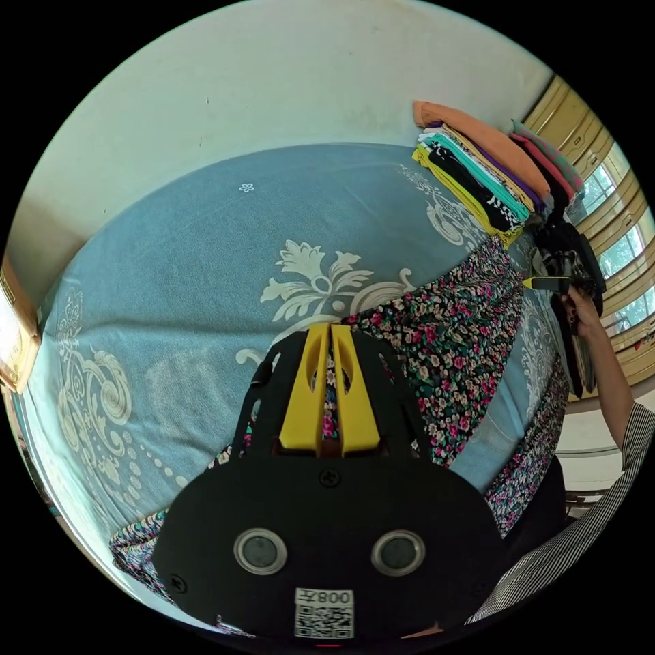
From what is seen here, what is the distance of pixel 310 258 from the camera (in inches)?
8.90

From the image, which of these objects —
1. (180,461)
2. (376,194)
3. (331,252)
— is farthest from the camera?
(376,194)

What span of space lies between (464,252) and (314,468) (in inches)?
16.57

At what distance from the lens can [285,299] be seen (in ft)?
0.679

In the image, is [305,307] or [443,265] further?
[443,265]

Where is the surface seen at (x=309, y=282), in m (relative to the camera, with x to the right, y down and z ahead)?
(-0.022, -0.058, 0.218)

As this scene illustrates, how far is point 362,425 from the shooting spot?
6.7 centimetres

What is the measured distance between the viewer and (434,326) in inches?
9.12

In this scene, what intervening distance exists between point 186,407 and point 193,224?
0.776 ft

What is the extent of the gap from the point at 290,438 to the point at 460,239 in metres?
0.438

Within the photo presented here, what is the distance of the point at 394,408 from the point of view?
0.072 metres

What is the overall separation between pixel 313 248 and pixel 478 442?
361mm

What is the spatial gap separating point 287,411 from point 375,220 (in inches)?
11.77

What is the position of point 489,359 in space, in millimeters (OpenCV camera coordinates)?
(243, 40, 230)

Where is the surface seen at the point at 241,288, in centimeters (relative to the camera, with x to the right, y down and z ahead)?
(-9.7, -4.9, 20.0)

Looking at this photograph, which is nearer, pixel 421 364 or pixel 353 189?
pixel 421 364

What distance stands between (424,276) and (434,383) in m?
0.153

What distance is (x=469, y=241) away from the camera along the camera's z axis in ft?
1.044

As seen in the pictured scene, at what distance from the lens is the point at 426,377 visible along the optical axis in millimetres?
209

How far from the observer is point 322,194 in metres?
0.259

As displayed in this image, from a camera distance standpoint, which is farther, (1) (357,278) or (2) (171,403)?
(1) (357,278)

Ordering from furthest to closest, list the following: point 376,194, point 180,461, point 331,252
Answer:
point 376,194
point 331,252
point 180,461

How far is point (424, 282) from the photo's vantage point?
0.840ft
